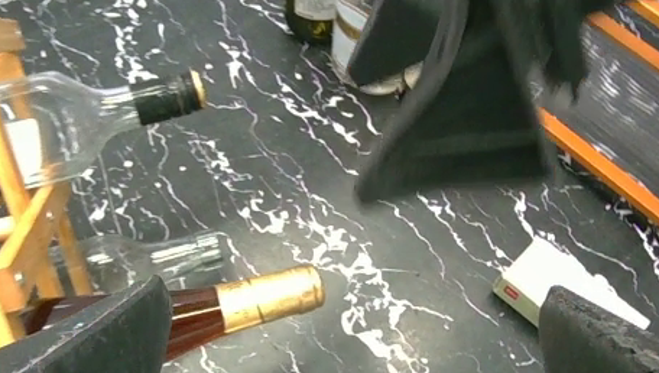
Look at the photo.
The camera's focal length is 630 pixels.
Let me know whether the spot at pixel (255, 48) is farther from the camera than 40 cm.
Yep
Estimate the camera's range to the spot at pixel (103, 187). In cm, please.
Approximately 56.1 cm
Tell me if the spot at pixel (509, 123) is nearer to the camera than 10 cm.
Nope
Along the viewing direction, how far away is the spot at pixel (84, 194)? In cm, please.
Approximately 55.6 cm
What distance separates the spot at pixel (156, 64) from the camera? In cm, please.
Approximately 64.3 cm
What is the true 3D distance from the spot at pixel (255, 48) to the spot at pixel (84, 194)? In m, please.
Approximately 0.230 m
